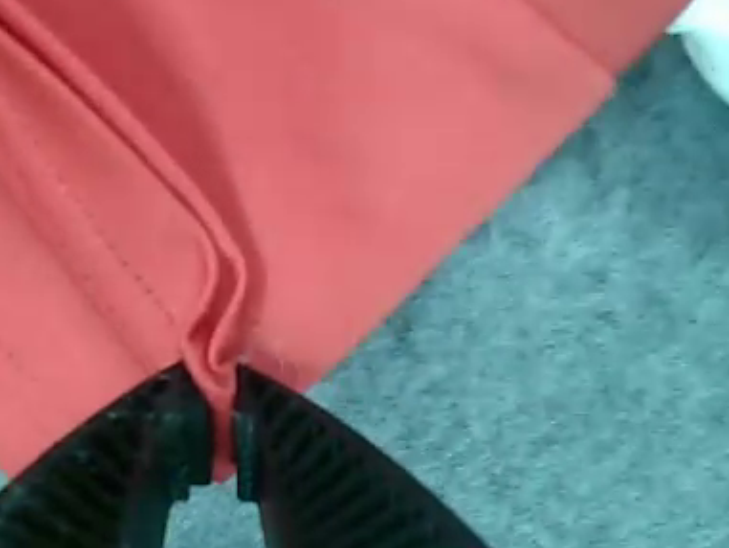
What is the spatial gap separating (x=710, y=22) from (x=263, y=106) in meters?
0.066

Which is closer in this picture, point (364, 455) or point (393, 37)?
point (364, 455)

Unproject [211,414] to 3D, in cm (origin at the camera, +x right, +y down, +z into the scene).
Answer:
(-2.3, 2.1, 12.8)

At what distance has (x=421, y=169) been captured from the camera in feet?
0.493

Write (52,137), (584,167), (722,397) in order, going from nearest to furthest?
(52,137) < (584,167) < (722,397)

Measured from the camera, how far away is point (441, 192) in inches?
5.98

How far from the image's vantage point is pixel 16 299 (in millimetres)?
145

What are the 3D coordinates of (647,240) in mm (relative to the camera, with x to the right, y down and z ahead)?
(53, -6, 172)

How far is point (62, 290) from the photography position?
0.482ft

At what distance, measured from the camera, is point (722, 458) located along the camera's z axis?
0.195m

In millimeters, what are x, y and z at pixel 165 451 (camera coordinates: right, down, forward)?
(-27, 24, 115)

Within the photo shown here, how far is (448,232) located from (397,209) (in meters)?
0.010

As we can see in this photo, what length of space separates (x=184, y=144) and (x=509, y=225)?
62mm

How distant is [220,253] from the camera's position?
0.148 m

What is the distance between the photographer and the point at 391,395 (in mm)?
172

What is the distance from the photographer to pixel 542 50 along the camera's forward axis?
0.147 m

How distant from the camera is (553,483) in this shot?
0.616ft

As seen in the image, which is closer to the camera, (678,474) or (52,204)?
(52,204)

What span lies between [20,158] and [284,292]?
5.0 cm

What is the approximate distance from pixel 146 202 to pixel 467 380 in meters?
0.073

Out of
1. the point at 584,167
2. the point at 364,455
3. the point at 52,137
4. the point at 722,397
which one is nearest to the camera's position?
the point at 364,455

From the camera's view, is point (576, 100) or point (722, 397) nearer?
point (576, 100)

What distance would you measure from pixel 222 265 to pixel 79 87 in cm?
3.8
